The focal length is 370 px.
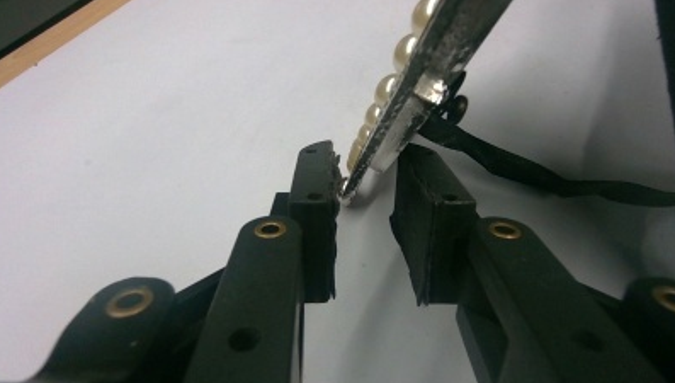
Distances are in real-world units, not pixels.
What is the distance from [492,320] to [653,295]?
1.08 inches

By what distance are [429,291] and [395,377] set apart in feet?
0.141

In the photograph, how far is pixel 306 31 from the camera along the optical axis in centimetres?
23.8

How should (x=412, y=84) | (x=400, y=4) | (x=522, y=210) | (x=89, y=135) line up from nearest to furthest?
(x=412, y=84) < (x=522, y=210) < (x=89, y=135) < (x=400, y=4)

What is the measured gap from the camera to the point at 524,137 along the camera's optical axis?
0.160 metres

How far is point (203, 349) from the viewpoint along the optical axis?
0.171ft

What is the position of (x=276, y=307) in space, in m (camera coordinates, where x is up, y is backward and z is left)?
(-0.018, -0.059, 0.010)

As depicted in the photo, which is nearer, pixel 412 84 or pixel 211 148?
pixel 412 84

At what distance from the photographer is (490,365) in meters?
0.069

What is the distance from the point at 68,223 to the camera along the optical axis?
17.3 cm

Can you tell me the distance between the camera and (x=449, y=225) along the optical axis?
81 mm

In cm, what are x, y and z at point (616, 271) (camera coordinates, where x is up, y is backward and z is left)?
(-2.7, -12.1, -9.3)

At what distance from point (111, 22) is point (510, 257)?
338mm

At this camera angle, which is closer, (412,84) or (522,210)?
(412,84)

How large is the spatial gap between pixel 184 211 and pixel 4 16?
1.681 m

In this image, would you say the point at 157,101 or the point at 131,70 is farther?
the point at 131,70

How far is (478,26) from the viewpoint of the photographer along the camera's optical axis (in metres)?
0.060

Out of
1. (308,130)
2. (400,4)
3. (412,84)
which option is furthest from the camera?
(400,4)

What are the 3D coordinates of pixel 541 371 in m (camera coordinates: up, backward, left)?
(-0.025, -0.051, -0.029)

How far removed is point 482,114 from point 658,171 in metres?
0.071

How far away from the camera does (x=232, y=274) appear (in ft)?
0.216

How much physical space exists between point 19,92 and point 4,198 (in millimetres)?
101

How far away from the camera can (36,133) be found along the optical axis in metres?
0.219
